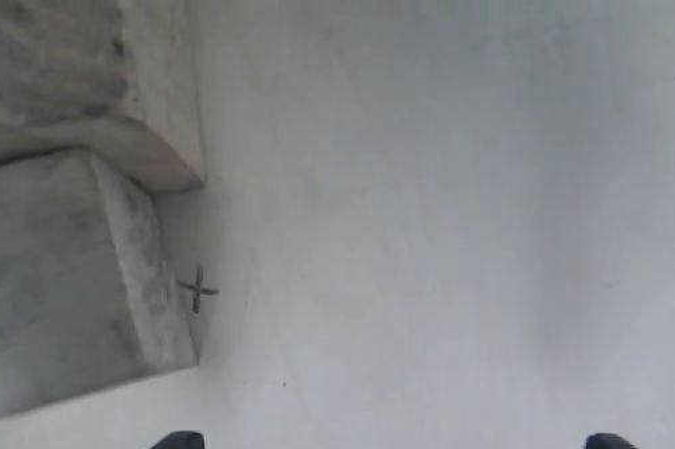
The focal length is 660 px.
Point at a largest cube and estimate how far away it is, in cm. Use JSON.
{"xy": [75, 312], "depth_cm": 10.5}
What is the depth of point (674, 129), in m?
0.152
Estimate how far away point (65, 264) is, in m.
0.105
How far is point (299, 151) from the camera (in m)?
0.148
